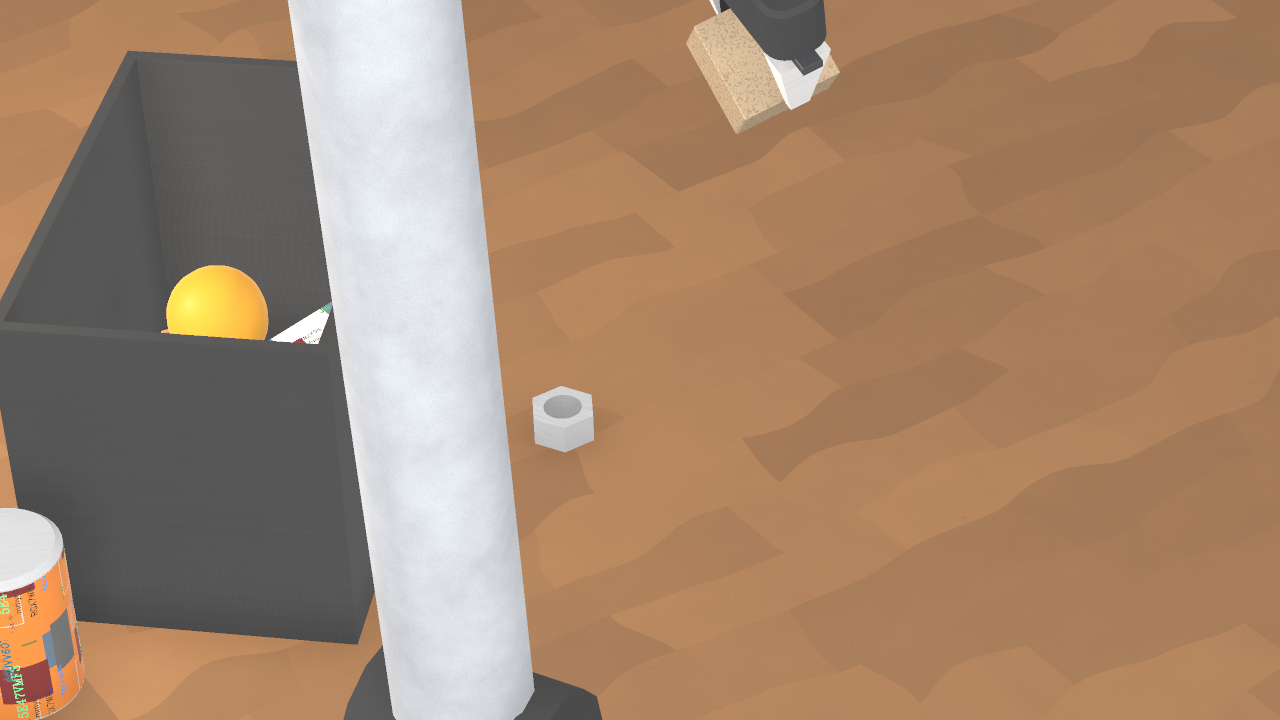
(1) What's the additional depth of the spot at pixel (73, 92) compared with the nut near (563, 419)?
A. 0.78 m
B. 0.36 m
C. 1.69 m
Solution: B
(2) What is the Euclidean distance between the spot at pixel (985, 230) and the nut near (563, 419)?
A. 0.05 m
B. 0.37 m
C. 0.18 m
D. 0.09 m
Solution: B
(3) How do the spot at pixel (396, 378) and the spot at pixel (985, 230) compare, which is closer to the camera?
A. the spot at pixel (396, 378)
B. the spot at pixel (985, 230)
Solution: A
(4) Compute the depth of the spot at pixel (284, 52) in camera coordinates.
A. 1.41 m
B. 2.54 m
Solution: B
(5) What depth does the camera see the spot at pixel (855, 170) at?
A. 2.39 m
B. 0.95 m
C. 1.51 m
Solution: A
